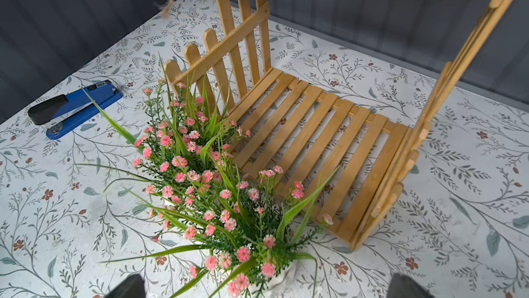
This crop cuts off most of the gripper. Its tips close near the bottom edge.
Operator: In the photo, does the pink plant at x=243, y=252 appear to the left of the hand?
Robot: yes
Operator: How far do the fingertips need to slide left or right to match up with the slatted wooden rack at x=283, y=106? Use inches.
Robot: My estimate is 0.6 in right.
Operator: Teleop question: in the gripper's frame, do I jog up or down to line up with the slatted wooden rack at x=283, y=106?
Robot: You'd move down.
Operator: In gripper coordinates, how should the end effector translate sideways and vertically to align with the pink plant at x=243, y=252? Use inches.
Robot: The gripper should go 1.0 in left and 2.9 in down.
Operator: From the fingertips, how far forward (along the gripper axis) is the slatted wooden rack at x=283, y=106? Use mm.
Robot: The slatted wooden rack at x=283, y=106 is 386 mm ahead.
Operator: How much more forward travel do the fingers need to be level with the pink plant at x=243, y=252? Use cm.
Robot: 8.5 cm forward.
